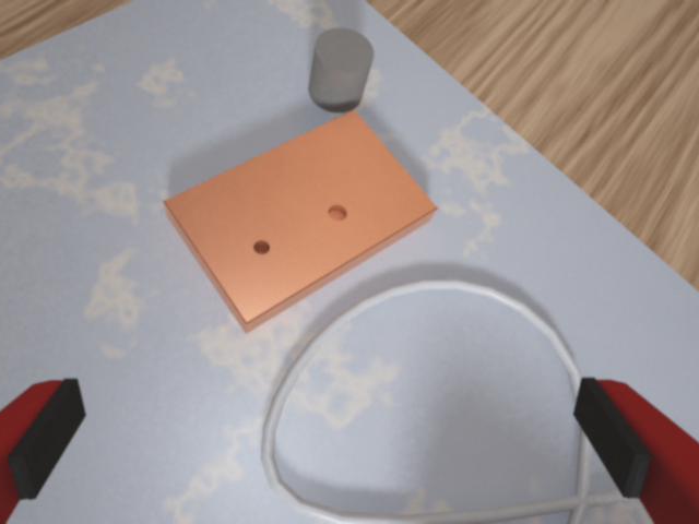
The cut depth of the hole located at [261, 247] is 0.009 m.
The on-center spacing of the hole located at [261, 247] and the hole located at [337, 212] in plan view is 0.031 m.
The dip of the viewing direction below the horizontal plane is 63 deg.
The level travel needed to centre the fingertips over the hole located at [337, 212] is 0.087 m.
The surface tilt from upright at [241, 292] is 90 deg.
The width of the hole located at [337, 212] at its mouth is 0.007 m.
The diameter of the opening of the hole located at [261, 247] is 0.006 m.
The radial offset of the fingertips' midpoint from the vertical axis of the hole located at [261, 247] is 0.070 m.
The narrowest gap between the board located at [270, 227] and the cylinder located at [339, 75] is 0.007 m.
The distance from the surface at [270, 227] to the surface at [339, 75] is 0.068 m.
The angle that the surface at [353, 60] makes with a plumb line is 90 deg.
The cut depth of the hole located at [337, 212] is 0.004 m.
